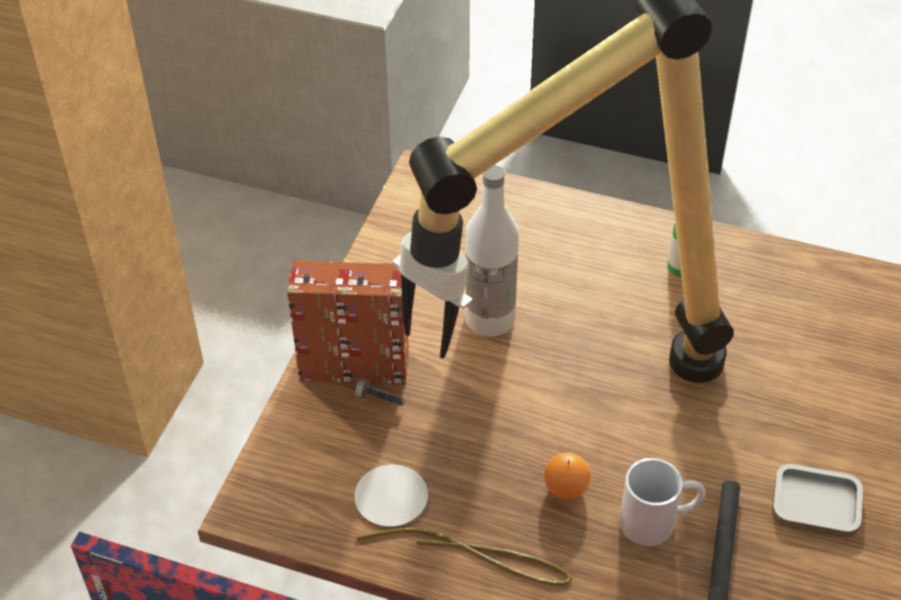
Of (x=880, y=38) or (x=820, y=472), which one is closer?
(x=820, y=472)

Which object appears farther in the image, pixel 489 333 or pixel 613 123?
pixel 613 123

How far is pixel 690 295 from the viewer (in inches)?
76.88

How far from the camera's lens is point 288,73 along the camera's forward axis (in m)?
3.16

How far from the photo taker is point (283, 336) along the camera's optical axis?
3.17 meters

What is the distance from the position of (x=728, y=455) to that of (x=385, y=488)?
48.1 cm

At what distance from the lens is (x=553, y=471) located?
1912 millimetres

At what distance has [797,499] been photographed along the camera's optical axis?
1.94 m

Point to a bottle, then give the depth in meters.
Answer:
[492, 261], 2.012 meters

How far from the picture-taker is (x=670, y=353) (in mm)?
2082

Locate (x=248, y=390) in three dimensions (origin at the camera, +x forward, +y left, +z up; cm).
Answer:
(306.6, 43.5, -19.5)

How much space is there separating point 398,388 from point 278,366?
1081 millimetres

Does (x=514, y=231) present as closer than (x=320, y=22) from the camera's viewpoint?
Yes

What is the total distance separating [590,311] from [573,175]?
1.38m

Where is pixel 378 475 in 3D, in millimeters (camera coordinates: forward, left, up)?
(1965, 99, -243)

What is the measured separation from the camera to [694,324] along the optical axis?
2003 mm

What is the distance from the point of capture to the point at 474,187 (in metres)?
1.63

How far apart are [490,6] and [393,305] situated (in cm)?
218.3

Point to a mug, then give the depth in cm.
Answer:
(655, 488), 191.3 cm
